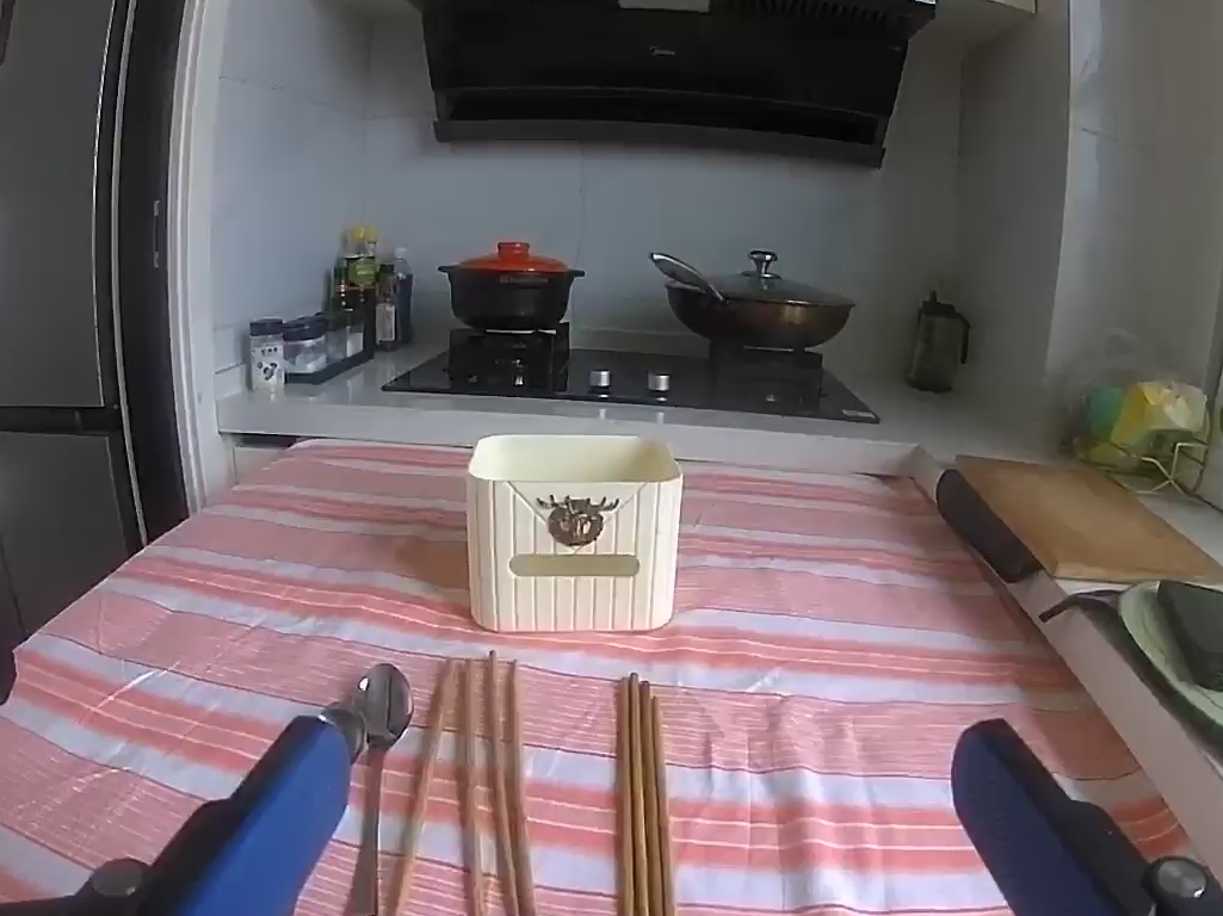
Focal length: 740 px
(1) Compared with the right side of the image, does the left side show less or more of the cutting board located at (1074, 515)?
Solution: less
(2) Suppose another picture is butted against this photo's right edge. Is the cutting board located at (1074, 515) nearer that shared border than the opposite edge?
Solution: yes
